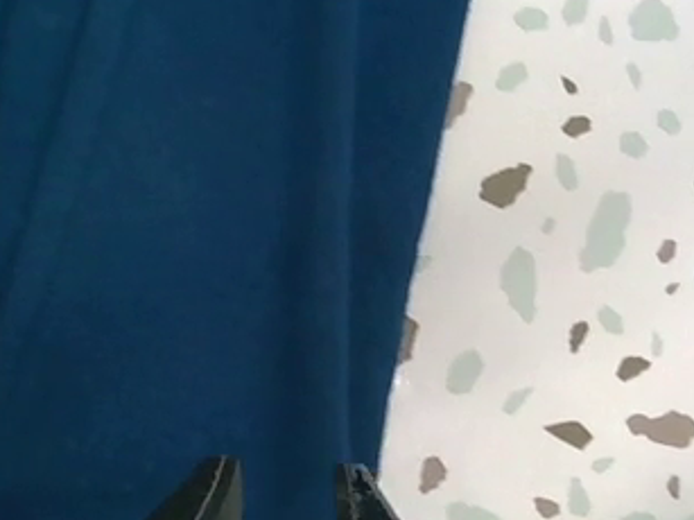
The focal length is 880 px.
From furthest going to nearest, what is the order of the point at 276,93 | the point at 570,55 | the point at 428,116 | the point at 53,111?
the point at 570,55
the point at 428,116
the point at 276,93
the point at 53,111

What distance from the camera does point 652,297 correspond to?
0.948 ft

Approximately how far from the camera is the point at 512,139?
0.27 metres

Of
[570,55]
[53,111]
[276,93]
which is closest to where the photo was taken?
[53,111]

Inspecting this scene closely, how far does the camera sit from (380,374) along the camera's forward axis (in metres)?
0.25

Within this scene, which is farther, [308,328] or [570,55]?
[570,55]

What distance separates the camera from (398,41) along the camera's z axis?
245mm

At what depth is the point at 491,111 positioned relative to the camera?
0.862ft

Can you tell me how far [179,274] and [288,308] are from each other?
0.099 ft

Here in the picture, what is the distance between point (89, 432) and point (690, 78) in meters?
0.22

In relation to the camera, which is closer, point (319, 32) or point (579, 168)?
point (319, 32)

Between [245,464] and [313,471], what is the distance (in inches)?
0.73

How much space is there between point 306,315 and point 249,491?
0.05 m

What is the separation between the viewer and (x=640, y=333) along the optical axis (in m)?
0.29

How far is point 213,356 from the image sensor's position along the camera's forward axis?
0.23 m

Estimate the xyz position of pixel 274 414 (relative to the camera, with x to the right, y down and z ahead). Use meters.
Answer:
(-0.019, 0.041, 0.230)

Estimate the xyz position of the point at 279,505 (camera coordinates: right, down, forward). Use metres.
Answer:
(-0.018, 0.065, 0.229)

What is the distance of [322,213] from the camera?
23.3 centimetres

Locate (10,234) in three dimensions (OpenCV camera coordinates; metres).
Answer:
(-0.079, -0.006, 0.205)

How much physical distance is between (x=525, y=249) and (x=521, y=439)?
5.8cm

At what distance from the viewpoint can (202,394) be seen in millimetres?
224

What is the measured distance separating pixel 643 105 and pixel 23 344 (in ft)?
0.66

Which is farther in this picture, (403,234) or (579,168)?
(579,168)
